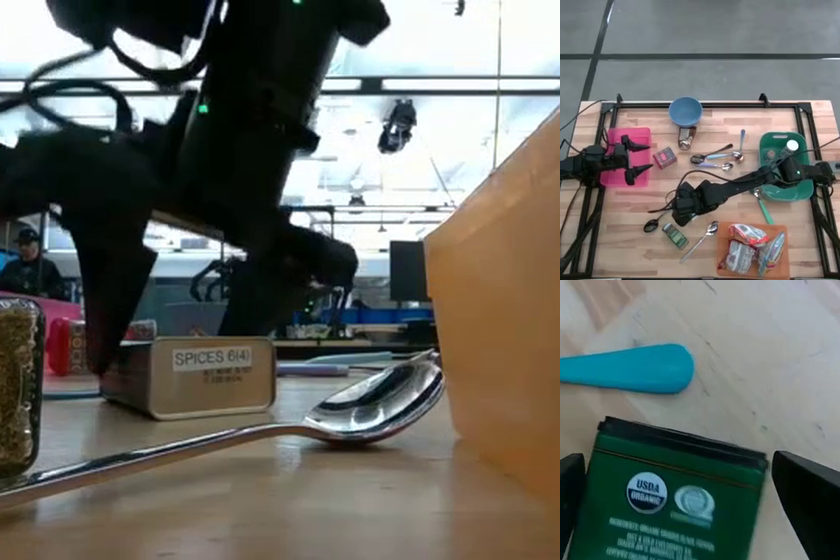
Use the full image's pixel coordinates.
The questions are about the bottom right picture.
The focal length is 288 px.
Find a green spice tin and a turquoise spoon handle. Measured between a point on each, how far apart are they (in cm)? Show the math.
Green spice tin: pixel (669, 505), depth ≈ 9.2 cm
Turquoise spoon handle: pixel (568, 369), depth ≈ 12.4 cm
Gap across the image ≈ 6.5 cm
Depth gap = 12.4 - 9.2 = 3.2 cm
Total distance = √(gap across the image² + depth gap²) = √(6.5² + 3.2²) = 7.2 cm
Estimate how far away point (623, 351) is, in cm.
12.4
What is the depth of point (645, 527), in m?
0.092
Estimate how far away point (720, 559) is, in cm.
9.0
